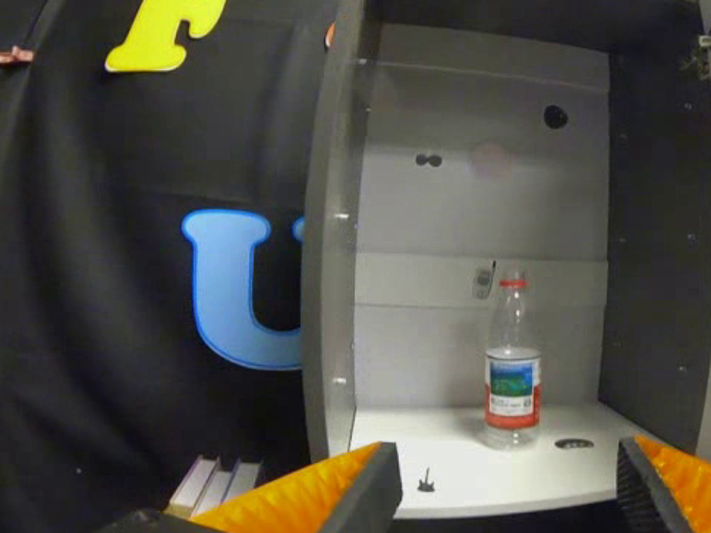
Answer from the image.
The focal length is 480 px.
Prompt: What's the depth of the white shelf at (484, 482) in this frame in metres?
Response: I'd estimate 0.393 metres.

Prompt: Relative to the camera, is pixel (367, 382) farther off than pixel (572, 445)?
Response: yep

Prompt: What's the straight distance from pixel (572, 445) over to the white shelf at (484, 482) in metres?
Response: My estimate is 0.138 metres.

